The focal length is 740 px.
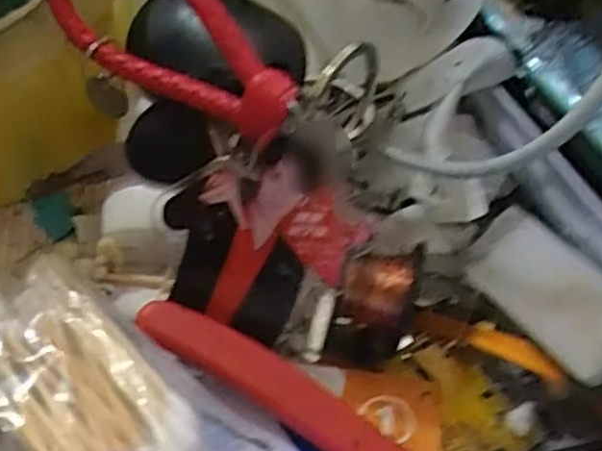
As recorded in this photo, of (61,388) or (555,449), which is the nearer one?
(61,388)

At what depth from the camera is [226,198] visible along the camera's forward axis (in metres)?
0.181

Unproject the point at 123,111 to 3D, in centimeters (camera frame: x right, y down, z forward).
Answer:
(-5.3, -3.4, 22.0)

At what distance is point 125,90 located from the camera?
8.26 inches

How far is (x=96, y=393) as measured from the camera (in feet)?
0.553

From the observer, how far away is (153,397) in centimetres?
16.7

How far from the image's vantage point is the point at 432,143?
0.219 meters

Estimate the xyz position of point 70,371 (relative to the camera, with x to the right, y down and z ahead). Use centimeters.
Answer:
(-5.6, 3.5, 17.2)

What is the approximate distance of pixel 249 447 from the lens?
0.164 meters

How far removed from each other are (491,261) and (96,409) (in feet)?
0.357

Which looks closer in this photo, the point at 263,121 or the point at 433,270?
the point at 263,121

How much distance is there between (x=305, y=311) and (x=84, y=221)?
0.081 m

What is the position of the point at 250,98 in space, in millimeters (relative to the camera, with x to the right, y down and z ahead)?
(-12, -30, 180)

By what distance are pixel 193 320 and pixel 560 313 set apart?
0.089m

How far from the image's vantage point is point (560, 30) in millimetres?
230

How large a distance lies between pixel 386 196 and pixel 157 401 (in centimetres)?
9.4

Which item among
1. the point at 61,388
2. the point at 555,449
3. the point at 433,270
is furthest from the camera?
the point at 433,270

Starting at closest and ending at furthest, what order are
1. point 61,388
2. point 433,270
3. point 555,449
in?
point 61,388
point 555,449
point 433,270

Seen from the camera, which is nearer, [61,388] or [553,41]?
[61,388]

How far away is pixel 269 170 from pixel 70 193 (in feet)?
0.241

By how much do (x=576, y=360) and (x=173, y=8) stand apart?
0.154 metres

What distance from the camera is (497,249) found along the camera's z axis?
20.4 centimetres

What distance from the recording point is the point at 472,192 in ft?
0.728
